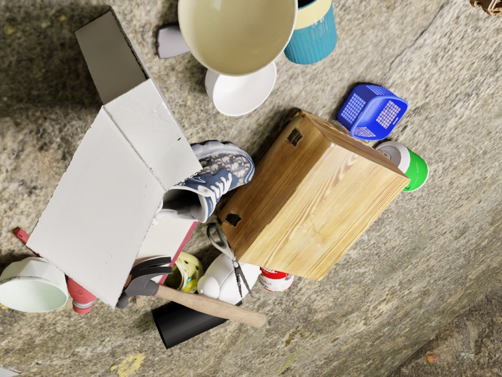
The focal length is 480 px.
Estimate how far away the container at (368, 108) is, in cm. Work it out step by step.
Opposite edges: (386, 88), (355, 137)
Actual size across the line of sight ≈ 10.8 cm
Apparent size = √((386 - 355)² + (137 - 88)²) = 58 px
Distance = focal length × actual size / apparent size = 480 × 10.8 / 58 = 89.4 cm
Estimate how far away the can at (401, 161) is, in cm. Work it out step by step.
Opposite edges: (388, 141), (419, 188)
Actual size across the line of sight ≈ 12.4 cm
Apparent size = √((419 - 388)² + (188 - 141)²) = 56 px
Distance = focal length × actual size / apparent size = 480 × 12.4 / 56 = 106.3 cm
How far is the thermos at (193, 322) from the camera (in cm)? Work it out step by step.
Opposite edges: (166, 348), (226, 319)
Actual size across the line of sight ≈ 15.5 cm
Apparent size = √((226 - 166)² + (348 - 319)²) = 67 px
Distance = focal length × actual size / apparent size = 480 × 15.5 / 67 = 111.0 cm
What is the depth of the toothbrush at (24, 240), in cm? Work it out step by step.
Opposite edges: (14, 228), (69, 282)
Actual size across the line of sight ≈ 13.1 cm
Apparent size = √((69 - 14)² + (282 - 228)²) = 77 px
Distance = focal length × actual size / apparent size = 480 × 13.1 / 77 = 81.7 cm
